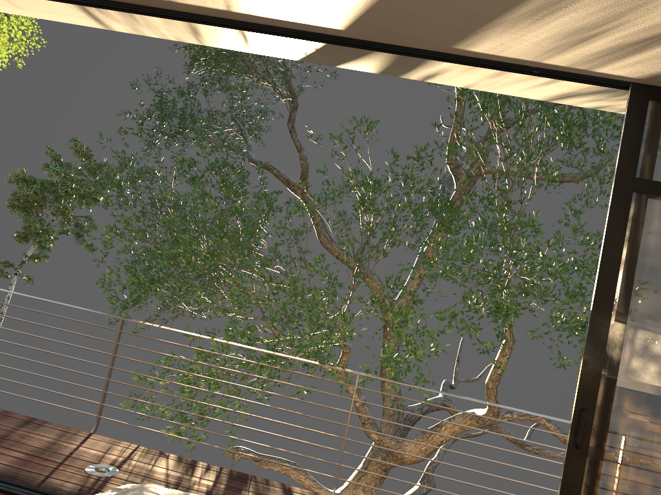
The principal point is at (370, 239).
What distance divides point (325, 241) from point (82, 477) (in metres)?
8.53

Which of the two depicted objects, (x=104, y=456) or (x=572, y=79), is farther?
(x=104, y=456)

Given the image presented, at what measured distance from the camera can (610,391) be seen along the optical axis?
2476 millimetres

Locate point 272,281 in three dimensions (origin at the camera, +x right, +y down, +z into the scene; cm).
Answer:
(-133, 59, 777)

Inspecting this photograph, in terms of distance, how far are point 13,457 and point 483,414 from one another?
735 centimetres

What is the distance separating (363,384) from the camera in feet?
21.3

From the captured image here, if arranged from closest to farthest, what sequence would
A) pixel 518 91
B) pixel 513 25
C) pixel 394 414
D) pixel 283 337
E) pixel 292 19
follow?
pixel 513 25, pixel 292 19, pixel 518 91, pixel 283 337, pixel 394 414

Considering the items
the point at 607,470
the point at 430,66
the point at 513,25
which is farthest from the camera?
the point at 430,66

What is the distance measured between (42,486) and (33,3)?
8.94ft

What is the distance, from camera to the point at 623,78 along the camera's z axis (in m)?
2.57

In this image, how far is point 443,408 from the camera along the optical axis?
12.3 metres

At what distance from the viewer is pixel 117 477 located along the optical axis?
10.3 feet

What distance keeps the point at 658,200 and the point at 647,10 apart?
1.01 m

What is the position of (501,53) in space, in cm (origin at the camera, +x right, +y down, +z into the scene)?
(58, -83, 254)

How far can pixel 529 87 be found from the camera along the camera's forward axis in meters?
3.11

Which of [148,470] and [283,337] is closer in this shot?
[148,470]

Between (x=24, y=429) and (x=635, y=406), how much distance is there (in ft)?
11.5

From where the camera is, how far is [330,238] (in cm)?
1147

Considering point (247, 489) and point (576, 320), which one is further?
point (576, 320)

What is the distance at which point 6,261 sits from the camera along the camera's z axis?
2002cm

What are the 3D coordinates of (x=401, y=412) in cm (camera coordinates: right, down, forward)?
(61, 350, 1146)

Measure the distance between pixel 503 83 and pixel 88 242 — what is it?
2151 centimetres

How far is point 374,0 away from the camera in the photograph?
2178 mm
